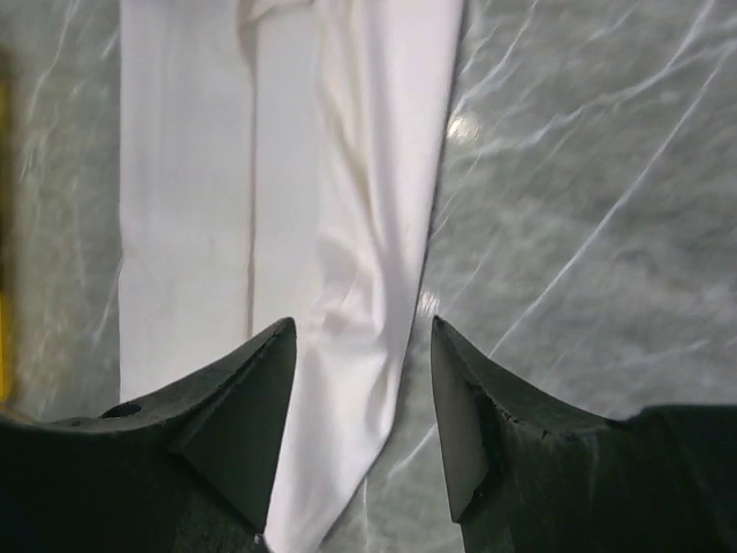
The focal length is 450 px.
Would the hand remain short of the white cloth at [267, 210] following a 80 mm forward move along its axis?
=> yes
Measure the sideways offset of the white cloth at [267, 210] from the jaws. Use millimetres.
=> left by 75 mm
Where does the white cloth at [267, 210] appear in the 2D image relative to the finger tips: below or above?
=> above
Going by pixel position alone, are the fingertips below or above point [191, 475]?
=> above
